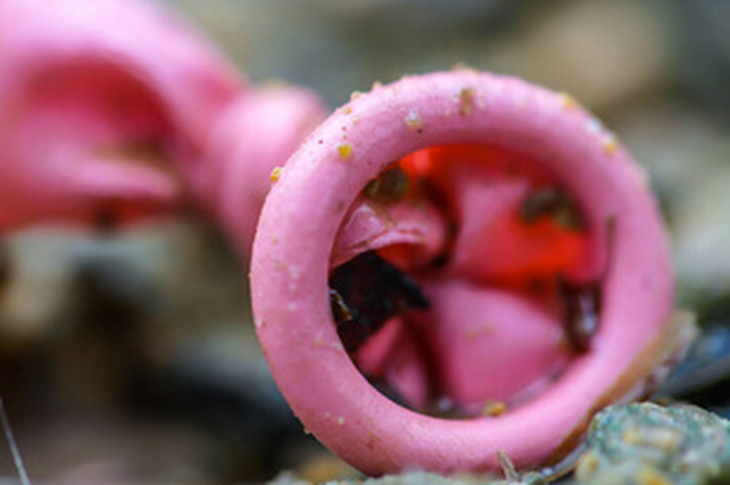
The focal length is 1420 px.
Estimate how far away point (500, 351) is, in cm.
5.6
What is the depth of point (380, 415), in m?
0.050
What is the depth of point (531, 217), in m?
0.056
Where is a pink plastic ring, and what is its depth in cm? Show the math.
Position in the image: (323, 217)
Endpoints: (253, 302), (667, 246)
Apparent size = √((667 − 253)² + (302 − 246)²) = 418 px
Real size ≈ 1.5 cm
Distance = focal length × real size ÷ apparent size = 1420 × 1.5 ÷ 418 = 5.1 cm
